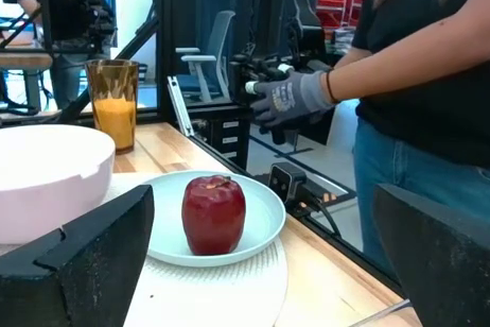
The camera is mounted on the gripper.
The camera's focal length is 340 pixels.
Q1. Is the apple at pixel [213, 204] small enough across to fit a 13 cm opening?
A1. yes

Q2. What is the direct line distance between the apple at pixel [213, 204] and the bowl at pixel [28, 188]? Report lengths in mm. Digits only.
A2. 167

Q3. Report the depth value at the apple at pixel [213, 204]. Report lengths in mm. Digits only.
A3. 325

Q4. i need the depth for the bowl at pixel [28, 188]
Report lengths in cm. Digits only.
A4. 30.4

